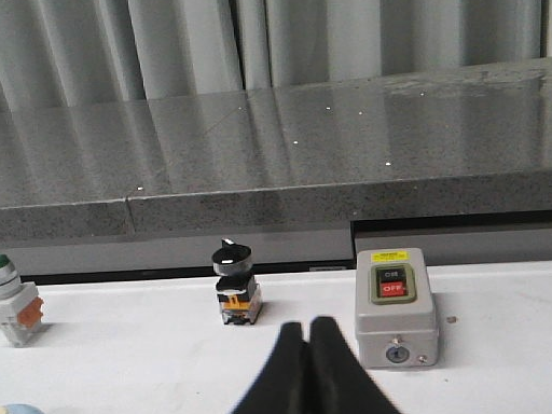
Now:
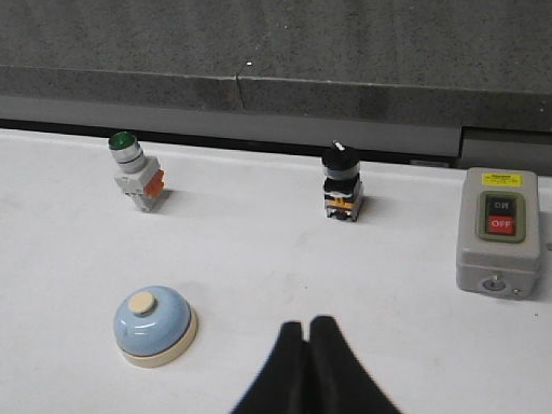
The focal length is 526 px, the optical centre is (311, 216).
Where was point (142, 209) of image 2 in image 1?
[15, 344]
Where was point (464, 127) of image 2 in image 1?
[352, 224]
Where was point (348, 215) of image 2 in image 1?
[246, 318]
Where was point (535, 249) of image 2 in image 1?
[428, 305]
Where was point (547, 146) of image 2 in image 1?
[429, 232]
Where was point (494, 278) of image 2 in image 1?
[395, 343]
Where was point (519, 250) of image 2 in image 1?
[413, 307]
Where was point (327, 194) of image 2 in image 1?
[220, 294]
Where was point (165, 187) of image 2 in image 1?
[44, 319]
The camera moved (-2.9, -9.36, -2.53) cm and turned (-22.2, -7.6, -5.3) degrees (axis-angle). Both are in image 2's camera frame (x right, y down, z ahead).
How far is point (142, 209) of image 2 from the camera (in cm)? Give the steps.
Same point in image 1: (15, 344)
Lens distortion: small
Without the rotation = (15, 344) rotated by (22.2, 7.6, 5.3) degrees = (103, 113)
Disparity in y = 113 - 209 = -96 px
Pixels from centre = 113 - 216 = -103 px
Depth = (focal length * move down - pixels from centre * move ahead) / disparity = (526 * (-9.36) - (-103) * (-2.53)) / (-96) = (-4923.36 - 260.59) / (-96) = -5183.95 / (-96) = 54.0 cm
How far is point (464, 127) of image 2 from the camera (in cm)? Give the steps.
Same point in image 1: (352, 224)
Lens distortion: small
Without the rotation = (352, 224) rotated by (22.2, 7.6, 5.3) degrees = (439, 16)
Disparity in y = 16 - 127 = -111 px
Pixels from centre = 16 - 216 = -200 px
Depth = (focal length * move down - pixels from centre * move ahead) / disparity = (526 * (-9.36) - (-200) * (-2.53)) / (-111) = (-4923.36 - 506) / (-111) = -5429.36 / (-111) = 48.9 cm
